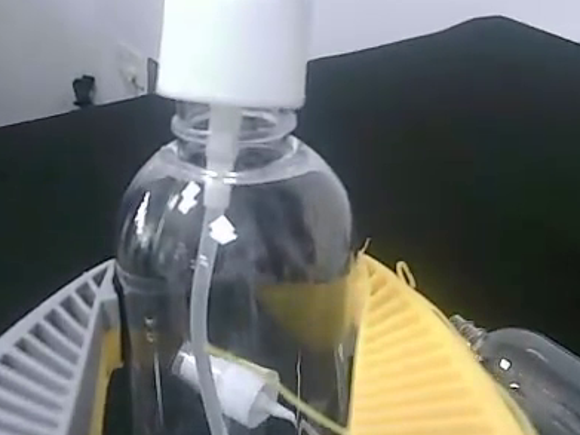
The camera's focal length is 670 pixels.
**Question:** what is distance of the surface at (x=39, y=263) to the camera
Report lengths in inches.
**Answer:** 14 inches

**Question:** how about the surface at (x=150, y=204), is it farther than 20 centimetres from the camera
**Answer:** No

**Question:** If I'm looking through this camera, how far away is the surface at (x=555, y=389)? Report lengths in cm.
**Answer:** 28 centimetres

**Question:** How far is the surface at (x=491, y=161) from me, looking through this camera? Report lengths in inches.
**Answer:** 20 inches

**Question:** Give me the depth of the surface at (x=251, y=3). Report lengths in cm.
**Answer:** 9 centimetres

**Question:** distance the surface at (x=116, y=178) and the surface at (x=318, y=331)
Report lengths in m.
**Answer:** 0.35 metres

